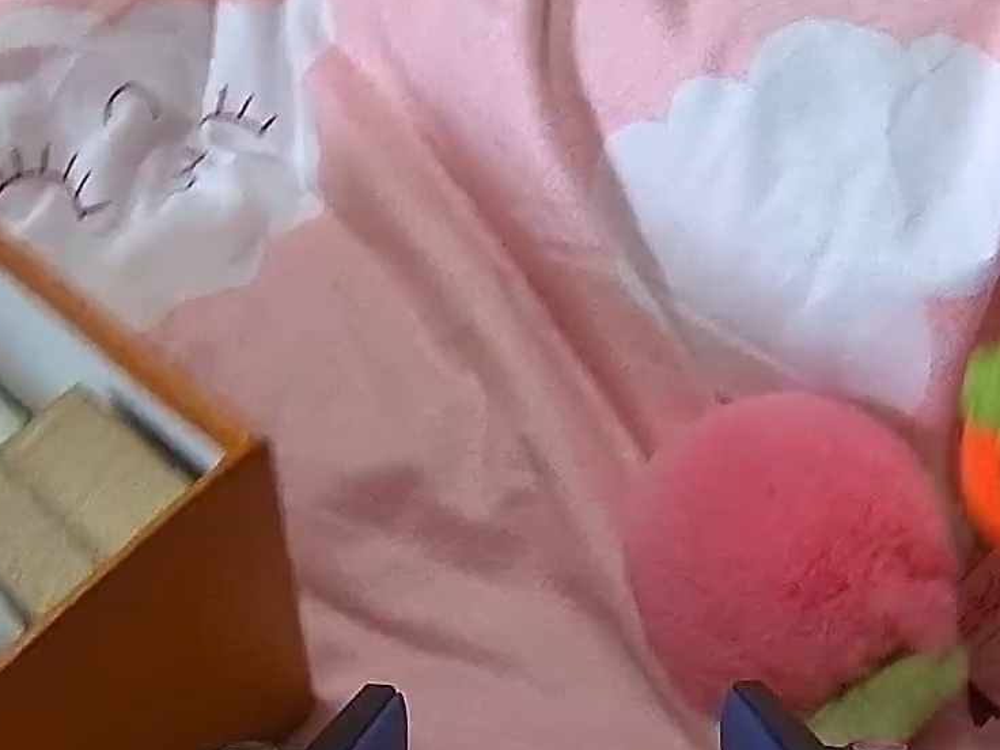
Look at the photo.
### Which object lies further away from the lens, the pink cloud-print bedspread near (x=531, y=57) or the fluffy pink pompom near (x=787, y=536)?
The pink cloud-print bedspread

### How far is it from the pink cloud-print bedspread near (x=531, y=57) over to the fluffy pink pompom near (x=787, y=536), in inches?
6.4 in

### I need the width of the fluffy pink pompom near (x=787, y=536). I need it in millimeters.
78 mm

